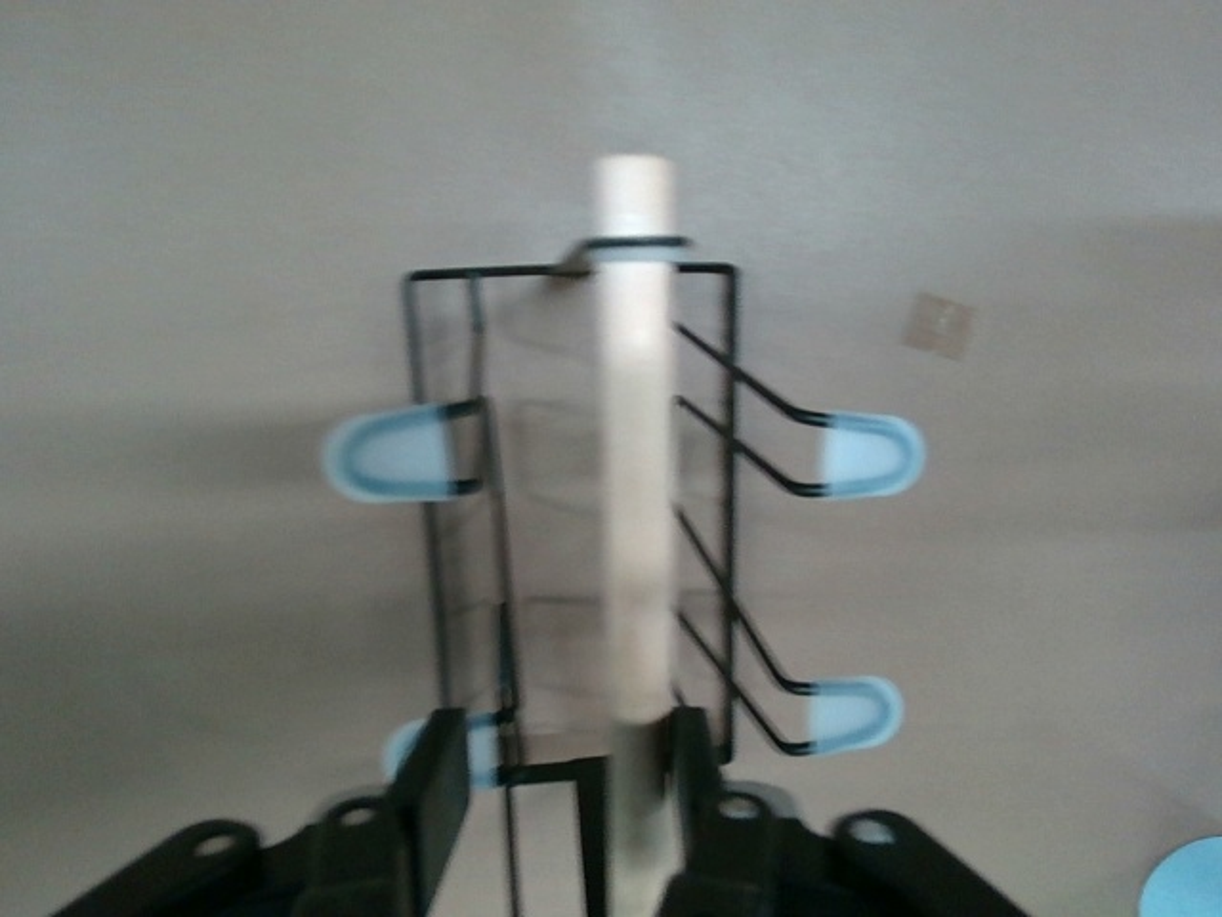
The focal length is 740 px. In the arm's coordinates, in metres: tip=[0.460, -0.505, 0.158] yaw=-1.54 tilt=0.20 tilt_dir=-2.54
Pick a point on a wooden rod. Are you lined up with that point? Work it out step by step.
Wooden rod: pixel (631, 461)
Spot straight below the gripper: (552, 516)
Gap right in the image ≈ 0.014 m
Gap up in the image ≈ 0.066 m
Image right, in the arm's axes = (cos(yaw), sin(yaw)) = (cos(-1.54), sin(-1.54)) = (0.031, -1.000)
Image up, in the arm's axes = (-sin(yaw), cos(yaw)) = (1.000, 0.031)
Move = gap right · image right + gap up · image up = 0.014 · (0.031, -1.000) + 0.066 · (1.000, 0.031) = (0.066, -0.012) m
Target = tip + move = (0.460, -0.505) + (0.066, -0.012) = (0.526, -0.517) m
Distance to move = √(0.066² + (-0.012)²) = 0.067 m
Lined up (within 0.02 m)? 0.067 ≥ 0.02, so no
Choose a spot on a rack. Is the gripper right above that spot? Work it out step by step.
Rack: pixel (575, 537)
Spot straight below the gripper: (552, 516)
Gap right in the image ≈ 0.010 m
Gap up in the image ≈ -0.010 m
Image right, in the arm's axes = (cos(yaw), sin(yaw)) = (cos(-1.54), sin(-1.54)) = (0.031, -1.000)
Image up, in the arm's axes = (-sin(yaw), cos(yaw)) = (1.000, 0.031)
Move = gap right · image right + gap up · image up = 0.010 · (0.031, -1.000) + (-0.010) · (1.000, 0.031) = (-0.010, -0.010) m
Target = tip + move = (0.460, -0.505) + (-0.010, -0.010) = (0.450, -0.515) m
Distance to move = √((-0.010)² + (-0.010)²) = 0.014 m
Lined up (within 0.02 m)? 0.014 < 0.02, so yes
